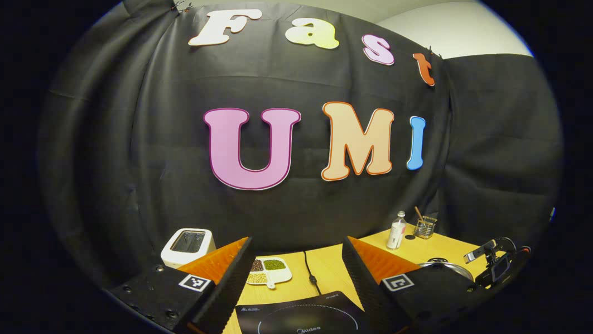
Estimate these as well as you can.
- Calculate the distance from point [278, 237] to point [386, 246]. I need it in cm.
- Estimated: 45.4 centimetres.
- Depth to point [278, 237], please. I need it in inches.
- Point [278, 237] sits about 24.0 inches away.
